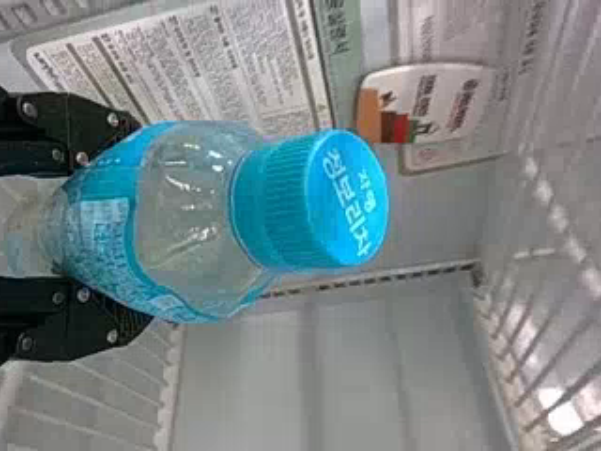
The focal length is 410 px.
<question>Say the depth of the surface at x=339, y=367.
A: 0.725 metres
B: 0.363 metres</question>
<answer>B</answer>
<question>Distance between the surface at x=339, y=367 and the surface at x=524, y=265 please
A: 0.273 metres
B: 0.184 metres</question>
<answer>B</answer>
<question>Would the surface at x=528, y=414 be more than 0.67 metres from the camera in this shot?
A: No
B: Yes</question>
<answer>A</answer>
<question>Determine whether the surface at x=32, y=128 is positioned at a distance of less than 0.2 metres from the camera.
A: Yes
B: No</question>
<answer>A</answer>
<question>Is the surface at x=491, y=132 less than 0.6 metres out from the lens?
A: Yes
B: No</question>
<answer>A</answer>
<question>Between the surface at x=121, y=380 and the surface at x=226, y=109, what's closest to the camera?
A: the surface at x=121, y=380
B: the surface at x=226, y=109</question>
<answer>B</answer>
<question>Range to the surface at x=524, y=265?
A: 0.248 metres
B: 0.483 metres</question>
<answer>A</answer>
